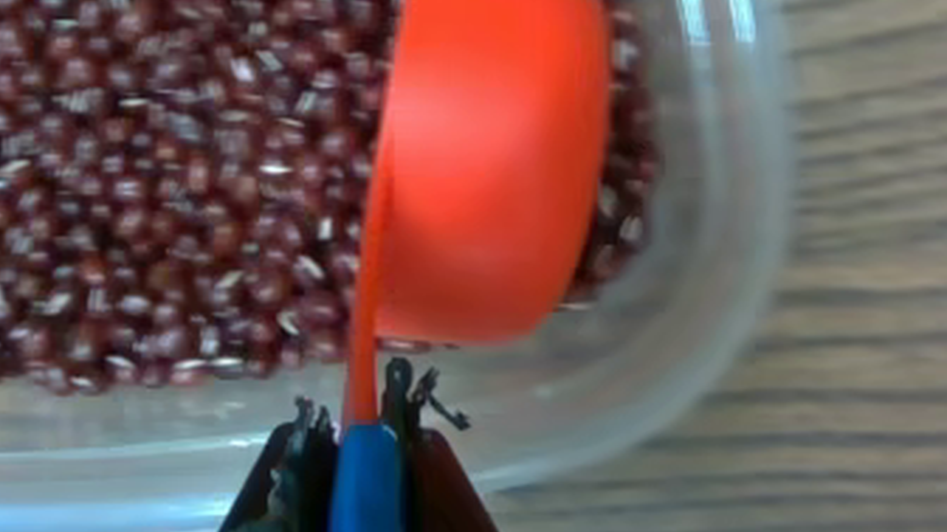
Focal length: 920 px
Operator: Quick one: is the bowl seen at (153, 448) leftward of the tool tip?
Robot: yes
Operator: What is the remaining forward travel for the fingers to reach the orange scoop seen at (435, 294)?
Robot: Around 3.0 cm forward.
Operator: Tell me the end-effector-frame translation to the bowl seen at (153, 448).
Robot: It's 5.2 cm left, 7.4 cm down and 8.2 cm forward.
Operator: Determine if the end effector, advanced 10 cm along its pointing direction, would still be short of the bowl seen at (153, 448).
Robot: no
